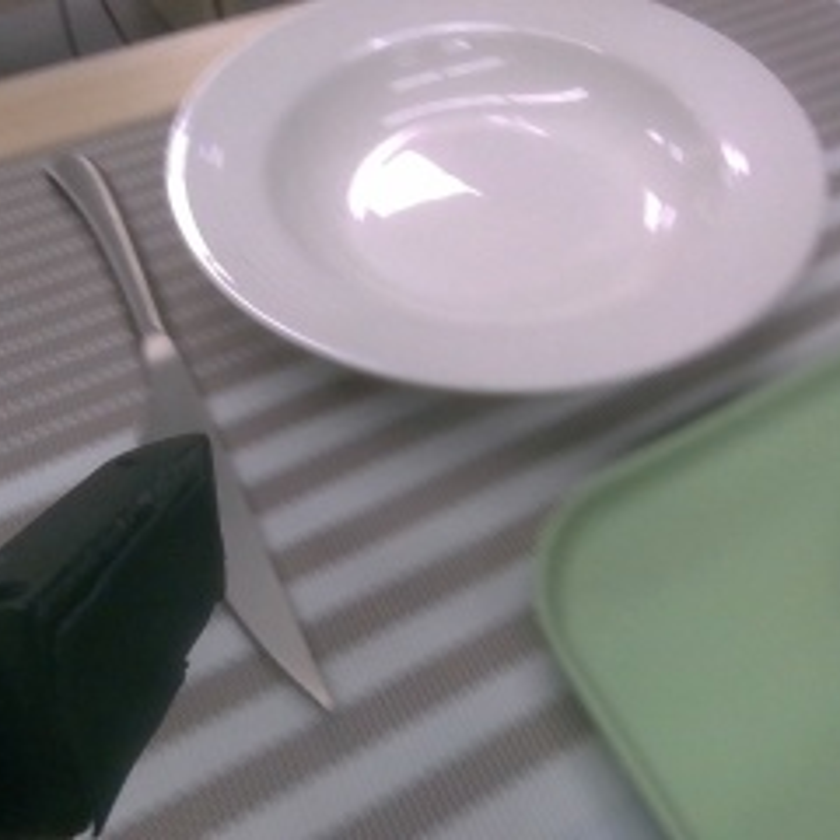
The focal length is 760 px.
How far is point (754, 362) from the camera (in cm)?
24.0
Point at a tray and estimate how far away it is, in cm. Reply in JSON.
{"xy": [785, 736], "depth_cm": 17.5}
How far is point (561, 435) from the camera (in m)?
0.224
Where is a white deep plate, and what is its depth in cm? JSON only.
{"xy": [495, 183], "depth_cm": 27.7}
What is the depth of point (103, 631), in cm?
6.6
